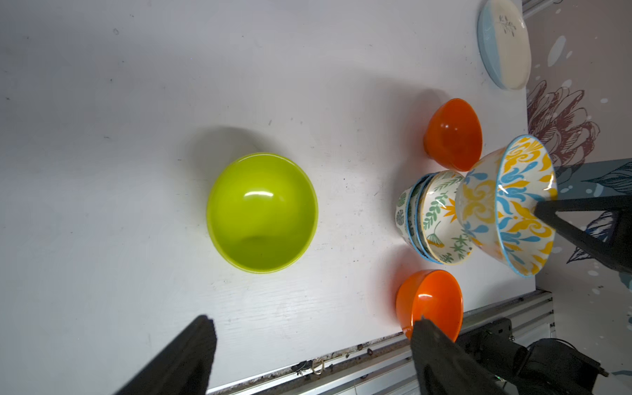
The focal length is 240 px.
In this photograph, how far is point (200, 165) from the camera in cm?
26.0

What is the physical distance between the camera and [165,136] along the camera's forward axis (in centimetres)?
24.7

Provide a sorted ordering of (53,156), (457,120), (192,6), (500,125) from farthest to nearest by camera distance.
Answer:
(500,125), (457,120), (192,6), (53,156)

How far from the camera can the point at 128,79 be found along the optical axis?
235 millimetres

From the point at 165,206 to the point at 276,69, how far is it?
0.665 feet

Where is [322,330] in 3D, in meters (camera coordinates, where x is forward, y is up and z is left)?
(0.318, -0.166, -0.009)

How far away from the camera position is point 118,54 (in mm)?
231

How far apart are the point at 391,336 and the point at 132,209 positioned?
384 millimetres

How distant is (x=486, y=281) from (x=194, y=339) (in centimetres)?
57.1

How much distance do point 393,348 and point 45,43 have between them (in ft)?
1.750

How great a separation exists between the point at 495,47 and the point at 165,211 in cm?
69.9

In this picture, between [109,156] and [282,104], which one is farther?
[282,104]

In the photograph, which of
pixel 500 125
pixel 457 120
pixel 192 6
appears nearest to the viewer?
pixel 192 6

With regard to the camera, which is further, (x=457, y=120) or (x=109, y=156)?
(x=457, y=120)

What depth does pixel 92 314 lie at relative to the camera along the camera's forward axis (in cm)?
21.6

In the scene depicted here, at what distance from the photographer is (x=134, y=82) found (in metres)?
0.237

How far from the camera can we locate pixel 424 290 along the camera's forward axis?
36.9 cm

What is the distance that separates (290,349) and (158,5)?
396mm

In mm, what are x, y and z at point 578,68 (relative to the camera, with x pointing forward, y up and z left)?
(564, 291, -636)

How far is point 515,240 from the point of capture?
24.9cm

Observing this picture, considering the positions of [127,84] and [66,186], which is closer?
[66,186]

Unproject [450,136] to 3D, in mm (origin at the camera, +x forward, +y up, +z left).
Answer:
(417, 102, -239)

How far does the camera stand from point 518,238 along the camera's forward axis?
24.8 cm
